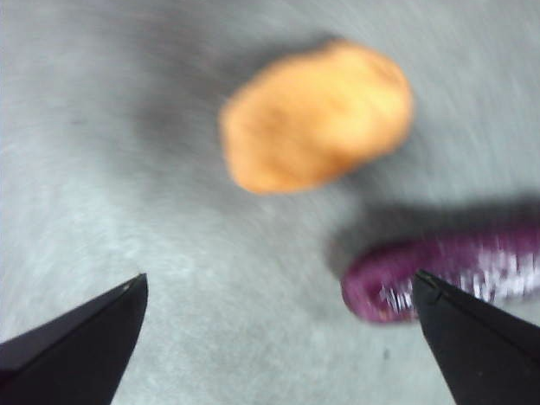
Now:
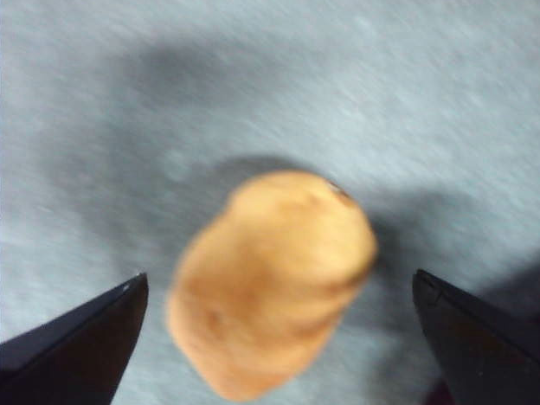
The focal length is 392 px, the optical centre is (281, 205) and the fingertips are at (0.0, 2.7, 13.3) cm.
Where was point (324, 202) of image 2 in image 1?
[385, 72]
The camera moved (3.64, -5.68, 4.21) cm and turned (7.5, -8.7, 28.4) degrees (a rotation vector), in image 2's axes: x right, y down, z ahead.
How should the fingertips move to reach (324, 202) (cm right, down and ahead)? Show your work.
Same point in image 1: (385, 72)
Lens distortion: small
Corrected for the turn = (385, 72) rotated by (-7.5, 8.7, -28.4) degrees = (378, 74)
Shift in y = 74 - 202 = -128 px
Pixels from centre = 74 - 205 = -131 px
Depth = (focal length · move down - pixels from centre · move ahead) / shift = (392 · (-5.68) - (-131) · 4.21) / (-128) = (-2226.56 - (-551.51)) / (-128) = -1675.05 / (-128) = 13.1 cm
Right of the camera = (x - centre x) · depth / focal length = (324 - 281) · 13.1 / 392 = 1.4 cm
Down from the camera = (y - centre y) · depth / focal length = (202 - 205) · 13.1 / 392 = -0.1 cm
Offset = (right, down, depth) - fingertips = (1.4, -0.1, 13.1) - (0.0, 2.7, 13.3) = (1.4, -2.8, -0.2) cm
Between the fingers? no
